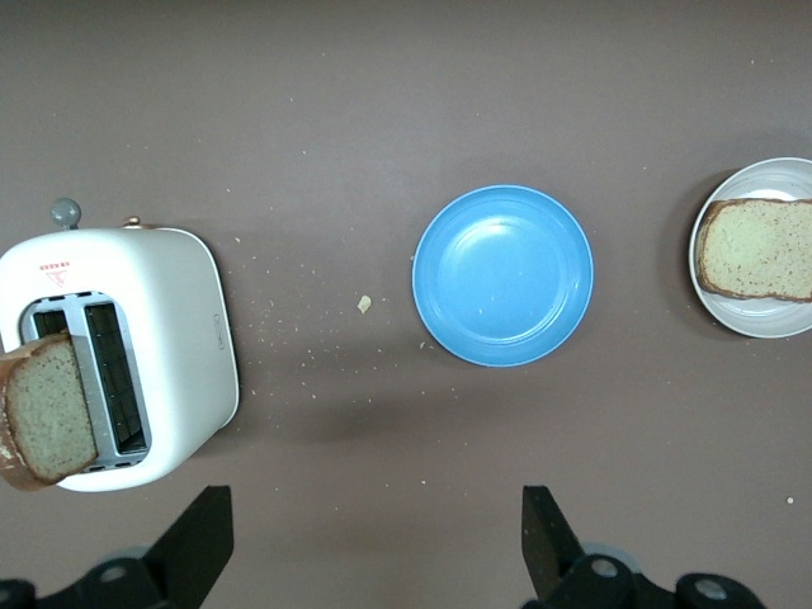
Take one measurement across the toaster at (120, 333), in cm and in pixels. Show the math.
Real size ≈ 24.2 cm
Edges: (68, 199), (174, 468)
Size in the image = √((174 - 68)² + (468 - 199)²) = 289 px
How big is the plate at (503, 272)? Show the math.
Real size ≈ 19.8 cm
Edges: (503, 185), (503, 366)
Size in the image = 366 - 185 = 181 px
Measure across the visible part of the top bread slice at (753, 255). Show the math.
Real size ≈ 10.8 cm
Edges: (753, 199), (753, 297)
Size in the image = 297 - 199 = 98 px
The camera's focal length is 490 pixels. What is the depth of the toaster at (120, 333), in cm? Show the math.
Depth = focal length × real size / size in the image = 490 × 24.2 / 289 = 41.0 cm
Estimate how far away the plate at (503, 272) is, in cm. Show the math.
Depth = focal length × real size / size in the image = 490 × 19.8 / 181 = 53.6 cm
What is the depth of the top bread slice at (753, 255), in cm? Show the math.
Depth = focal length × real size / size in the image = 490 × 10.8 / 98 = 54.0 cm
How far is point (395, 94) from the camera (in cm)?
53.0
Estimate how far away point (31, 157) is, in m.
0.530
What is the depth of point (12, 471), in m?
0.337
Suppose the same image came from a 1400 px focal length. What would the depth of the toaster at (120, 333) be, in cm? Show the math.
Depth = focal length × real size / size in the image = 1400 × 24.2 / 289 = 117.2 cm
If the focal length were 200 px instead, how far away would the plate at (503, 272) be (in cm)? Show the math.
Depth = focal length × real size / size in the image = 200 × 19.8 / 181 = 21.9 cm
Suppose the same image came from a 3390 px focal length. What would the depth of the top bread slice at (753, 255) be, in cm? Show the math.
Depth = focal length × real size / size in the image = 3390 × 10.8 / 98 = 373.6 cm
